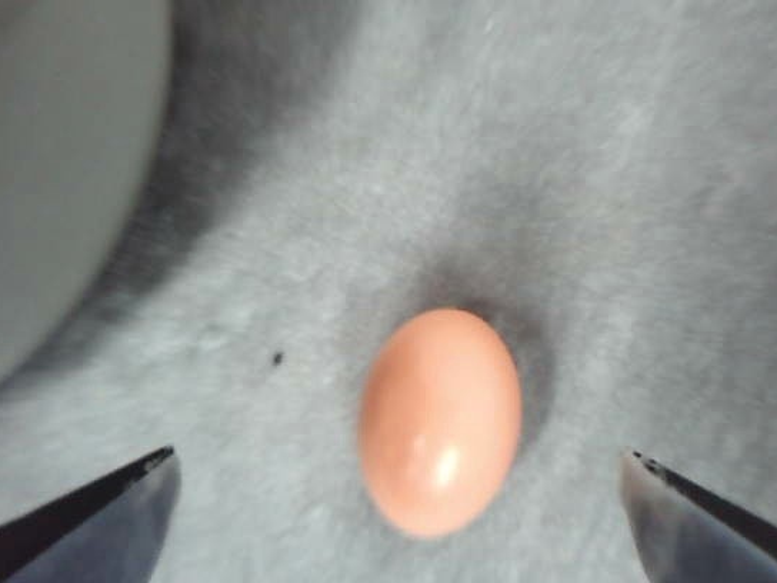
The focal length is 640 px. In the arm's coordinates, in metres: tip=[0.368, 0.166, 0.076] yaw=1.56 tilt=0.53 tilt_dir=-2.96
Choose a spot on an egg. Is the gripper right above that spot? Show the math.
Egg: pixel (439, 420)
Spot straight below the gripper: (423, 461)
Offset right in the picture ≈ 0.004 m
Offset up in the picture ≈ 0.010 m
Picture right, in the arm's axes = (cos(yaw), sin(yaw)) = (cos(1.56), sin(1.56)) = (0.011, 1.000)
Picture up, in the arm's axes = (-sin(yaw), cos(yaw)) = (-1.000, 0.011)
Move = offset right * picture right + offset up * picture up = 0.004 * (0.011, 1.000) + 0.010 * (-1.000, 0.011) = (-0.010, 0.004) m
Goal = tip + move = (0.368, 0.166) + (-0.010, 0.004) = (0.358, 0.170) m
Distance to move = sqrt((-0.010)^2 + 0.004^2) = 0.011 m
Lined up (within 0.02 m)? 0.011 < 0.02, so yes
